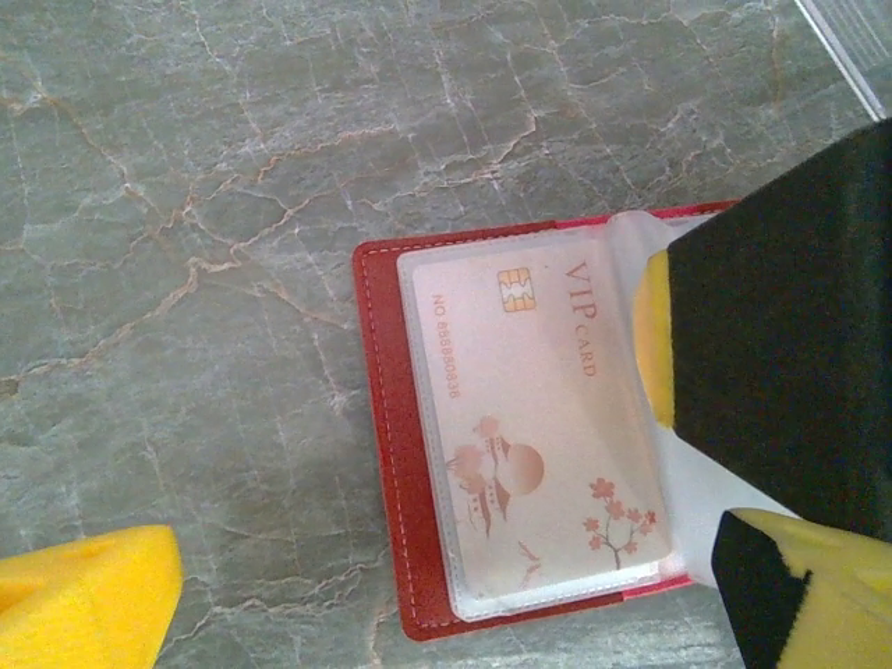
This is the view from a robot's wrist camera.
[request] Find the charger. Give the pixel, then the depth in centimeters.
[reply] Not in this picture
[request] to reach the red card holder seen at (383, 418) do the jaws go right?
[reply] No
